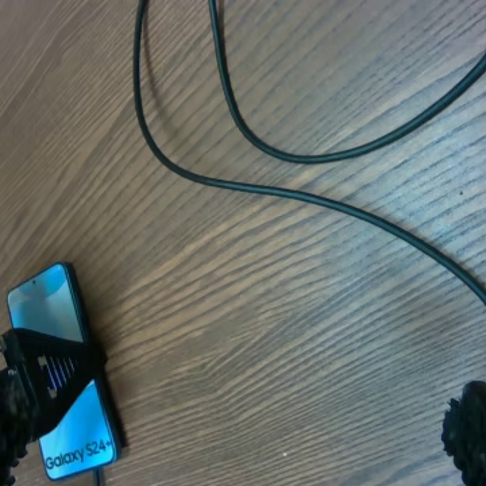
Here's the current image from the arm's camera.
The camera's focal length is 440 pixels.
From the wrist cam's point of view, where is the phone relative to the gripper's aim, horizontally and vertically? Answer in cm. 12.6 centimeters left and 20.8 centimeters down
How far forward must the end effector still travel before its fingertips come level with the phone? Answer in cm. 16.2 centimeters
